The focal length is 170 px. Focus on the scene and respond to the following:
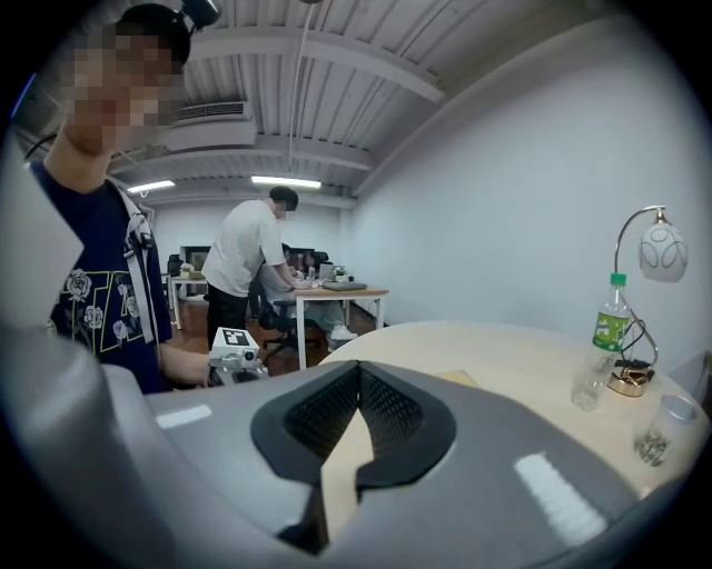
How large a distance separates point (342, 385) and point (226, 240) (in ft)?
4.02

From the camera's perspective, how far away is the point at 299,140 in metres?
2.14

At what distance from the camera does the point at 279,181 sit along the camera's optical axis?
102.16 inches

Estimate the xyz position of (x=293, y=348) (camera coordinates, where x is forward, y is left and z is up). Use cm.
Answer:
(176.1, 74.4, -75.9)

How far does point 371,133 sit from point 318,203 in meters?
2.00

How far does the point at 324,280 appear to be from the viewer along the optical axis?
6.408ft

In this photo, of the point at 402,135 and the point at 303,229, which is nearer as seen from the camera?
the point at 402,135

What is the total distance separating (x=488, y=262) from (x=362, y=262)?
2.50m

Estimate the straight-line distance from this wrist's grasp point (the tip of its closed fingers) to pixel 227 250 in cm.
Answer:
120.0

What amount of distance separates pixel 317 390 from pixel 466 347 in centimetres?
56.1

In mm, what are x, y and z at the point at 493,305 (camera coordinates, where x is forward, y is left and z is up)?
(1056, -1012, -175)

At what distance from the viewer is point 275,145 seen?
6.649ft

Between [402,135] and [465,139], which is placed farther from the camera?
[402,135]

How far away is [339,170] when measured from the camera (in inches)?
124.19

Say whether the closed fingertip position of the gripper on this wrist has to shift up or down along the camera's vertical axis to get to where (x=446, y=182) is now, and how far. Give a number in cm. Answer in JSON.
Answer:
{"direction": "up", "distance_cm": 100.8}

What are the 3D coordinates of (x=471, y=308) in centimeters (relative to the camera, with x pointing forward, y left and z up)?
(124.9, -94.6, -22.5)

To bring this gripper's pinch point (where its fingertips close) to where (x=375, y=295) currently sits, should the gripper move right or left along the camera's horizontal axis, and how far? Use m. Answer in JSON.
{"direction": "right", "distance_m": 0.157}

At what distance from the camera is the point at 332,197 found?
3664 millimetres

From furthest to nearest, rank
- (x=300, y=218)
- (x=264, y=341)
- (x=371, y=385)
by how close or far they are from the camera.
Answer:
1. (x=300, y=218)
2. (x=264, y=341)
3. (x=371, y=385)

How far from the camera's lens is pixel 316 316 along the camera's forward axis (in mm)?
1578

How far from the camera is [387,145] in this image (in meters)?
2.07

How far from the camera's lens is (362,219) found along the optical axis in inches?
130.90

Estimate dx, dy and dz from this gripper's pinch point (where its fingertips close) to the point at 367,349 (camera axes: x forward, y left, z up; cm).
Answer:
(34.0, -3.2, -13.6)

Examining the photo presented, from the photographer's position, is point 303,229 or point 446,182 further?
point 303,229

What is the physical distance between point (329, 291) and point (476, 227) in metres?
1.31

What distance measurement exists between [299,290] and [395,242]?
151.2 centimetres

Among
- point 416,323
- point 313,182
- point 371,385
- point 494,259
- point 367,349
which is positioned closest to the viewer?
point 371,385
